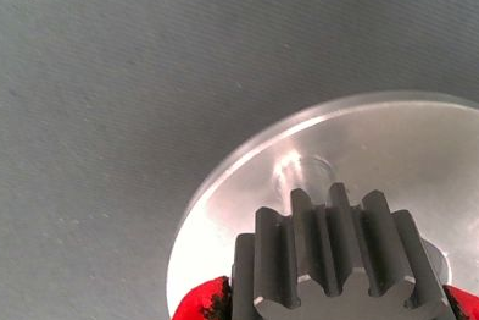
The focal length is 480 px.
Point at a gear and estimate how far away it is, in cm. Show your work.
Position in the image: (343, 313)
Endpoints: (233, 299), (446, 299)
Size in the image = 446 − 233 = 213 px
Physical size ≈ 3.7 cm
Distance from the camera = focal length × physical size / size in the image = 480 × 3.7 / 213 = 8.3 cm
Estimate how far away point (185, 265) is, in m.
0.142
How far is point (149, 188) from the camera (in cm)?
13.4
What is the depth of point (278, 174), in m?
0.129
